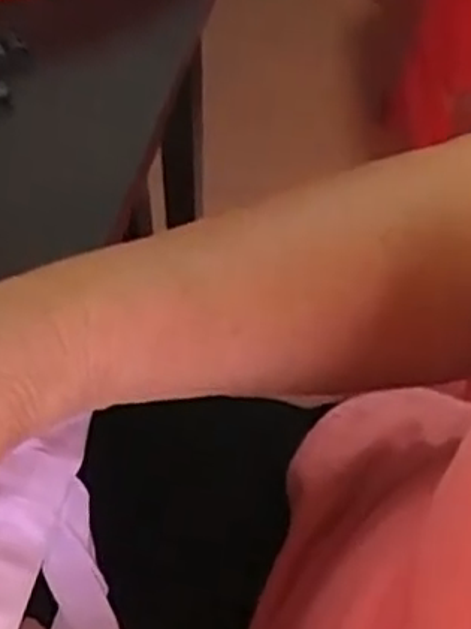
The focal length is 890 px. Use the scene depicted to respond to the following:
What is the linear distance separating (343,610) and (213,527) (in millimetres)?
194

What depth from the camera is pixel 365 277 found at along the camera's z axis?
12.08 inches

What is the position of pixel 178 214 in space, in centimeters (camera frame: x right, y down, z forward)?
(-5.0, -8.4, 76.9)

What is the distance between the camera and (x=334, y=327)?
11.97 inches

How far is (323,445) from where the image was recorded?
0.443 meters

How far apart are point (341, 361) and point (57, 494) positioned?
0.110 m

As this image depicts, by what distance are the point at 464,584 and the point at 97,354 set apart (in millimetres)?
113

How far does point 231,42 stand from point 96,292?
1375 millimetres

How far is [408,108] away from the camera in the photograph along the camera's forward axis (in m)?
1.686

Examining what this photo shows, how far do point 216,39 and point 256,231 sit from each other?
1305 mm

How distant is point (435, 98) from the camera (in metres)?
1.662

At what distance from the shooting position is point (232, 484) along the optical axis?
0.499 metres

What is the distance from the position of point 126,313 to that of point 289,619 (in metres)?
0.171

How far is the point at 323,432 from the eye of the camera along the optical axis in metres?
0.448

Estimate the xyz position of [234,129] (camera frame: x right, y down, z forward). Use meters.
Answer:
(-0.006, -0.347, 1.717)

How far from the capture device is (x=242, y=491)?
19.69 inches

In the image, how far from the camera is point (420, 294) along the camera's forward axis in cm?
31.7

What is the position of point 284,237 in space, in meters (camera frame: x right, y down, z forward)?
(0.016, -0.026, 0.306)
